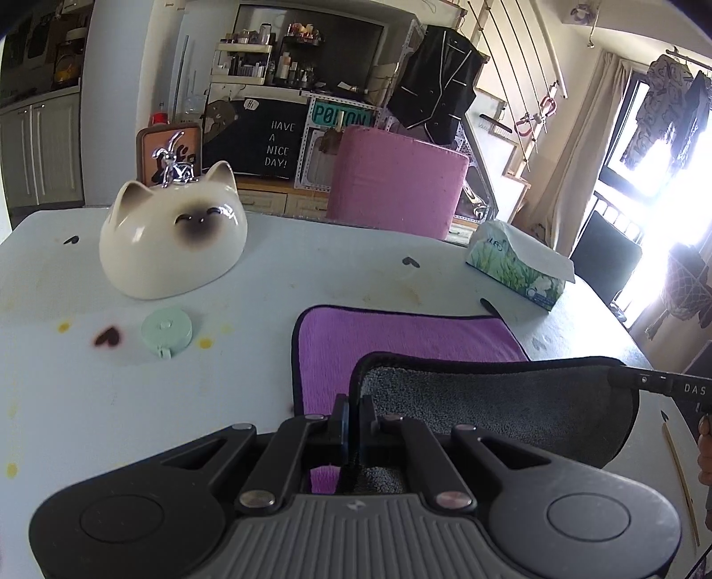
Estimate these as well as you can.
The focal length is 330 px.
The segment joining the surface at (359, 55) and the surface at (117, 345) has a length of two hundred twenty-four centimetres.
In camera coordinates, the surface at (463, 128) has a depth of one hundred sixty-six centimetres.
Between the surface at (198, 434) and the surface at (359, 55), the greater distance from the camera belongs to the surface at (359, 55).
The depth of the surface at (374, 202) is one hundred sixty-eight centimetres.
